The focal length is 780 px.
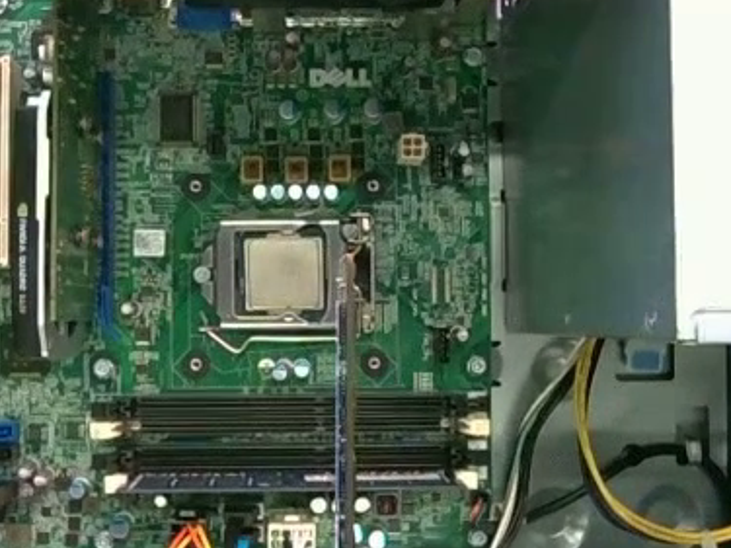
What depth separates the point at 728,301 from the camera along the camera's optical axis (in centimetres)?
19.6

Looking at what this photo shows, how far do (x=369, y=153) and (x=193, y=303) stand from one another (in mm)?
98

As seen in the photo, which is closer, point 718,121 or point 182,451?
point 718,121

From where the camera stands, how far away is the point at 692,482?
35.0cm

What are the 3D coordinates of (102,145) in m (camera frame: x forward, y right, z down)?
(0.304, -0.106, -0.052)

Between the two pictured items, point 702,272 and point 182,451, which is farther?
point 182,451

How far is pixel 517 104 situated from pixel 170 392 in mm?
187

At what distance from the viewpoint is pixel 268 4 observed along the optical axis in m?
0.28

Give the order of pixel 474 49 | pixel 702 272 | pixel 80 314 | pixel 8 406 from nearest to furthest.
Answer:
pixel 702 272, pixel 80 314, pixel 8 406, pixel 474 49

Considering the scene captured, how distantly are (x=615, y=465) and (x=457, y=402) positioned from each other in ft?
0.26

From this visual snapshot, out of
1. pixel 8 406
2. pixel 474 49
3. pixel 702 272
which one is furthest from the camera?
pixel 474 49

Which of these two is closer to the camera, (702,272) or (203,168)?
(702,272)

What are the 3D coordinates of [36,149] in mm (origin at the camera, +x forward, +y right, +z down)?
(249, -109, -41)

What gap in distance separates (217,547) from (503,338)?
0.15 metres

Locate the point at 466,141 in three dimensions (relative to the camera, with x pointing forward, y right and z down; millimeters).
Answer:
(338, 43, -56)

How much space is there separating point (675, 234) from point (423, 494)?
0.17 metres

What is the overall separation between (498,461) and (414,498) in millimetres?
41

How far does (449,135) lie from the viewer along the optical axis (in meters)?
0.34

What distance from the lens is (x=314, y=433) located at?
31.9 cm

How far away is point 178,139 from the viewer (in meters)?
0.32

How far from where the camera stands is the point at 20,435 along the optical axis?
0.31 meters

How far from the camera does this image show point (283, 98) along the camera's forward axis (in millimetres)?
332

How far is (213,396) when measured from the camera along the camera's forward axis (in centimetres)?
31.7
